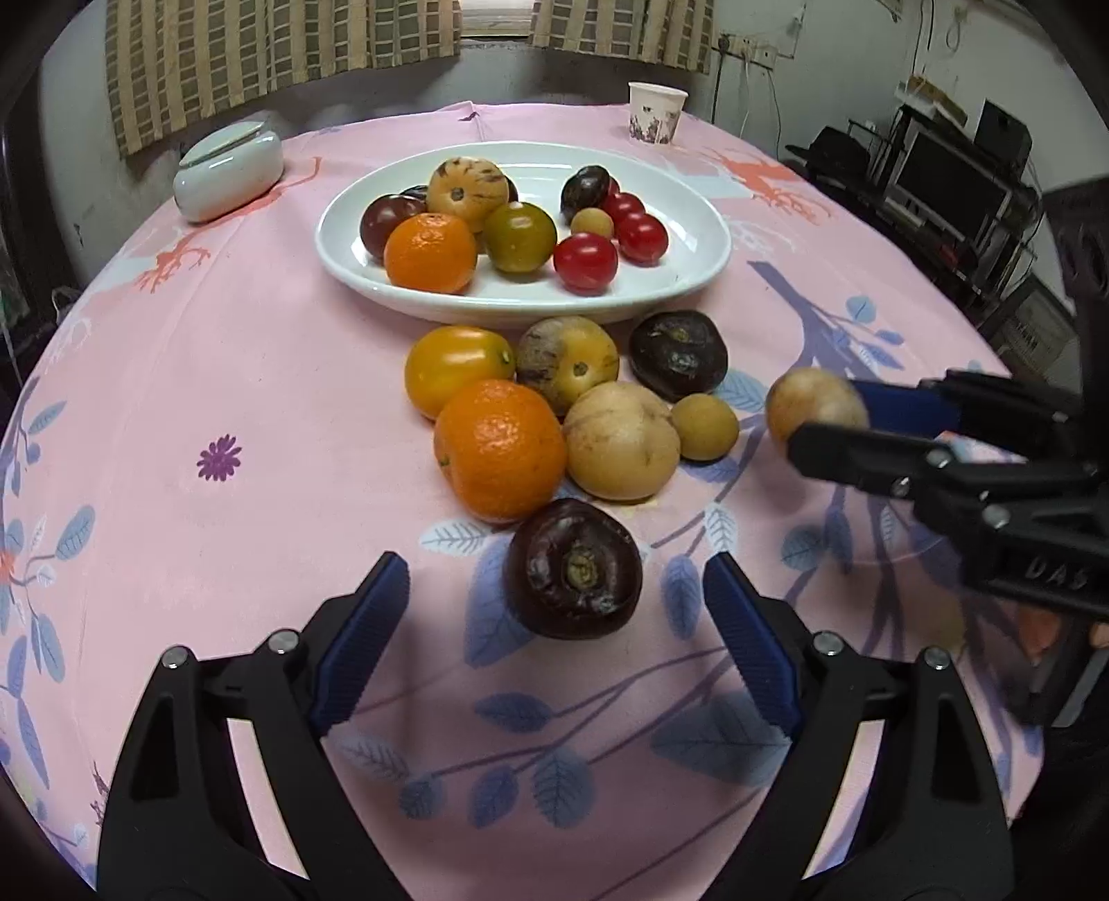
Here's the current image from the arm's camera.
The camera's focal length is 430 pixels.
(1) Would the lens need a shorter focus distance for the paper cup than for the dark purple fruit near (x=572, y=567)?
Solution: no
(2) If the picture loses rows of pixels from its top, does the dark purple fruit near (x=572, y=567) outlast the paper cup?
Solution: yes
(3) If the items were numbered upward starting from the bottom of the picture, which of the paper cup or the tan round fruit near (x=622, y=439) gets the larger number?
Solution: the paper cup
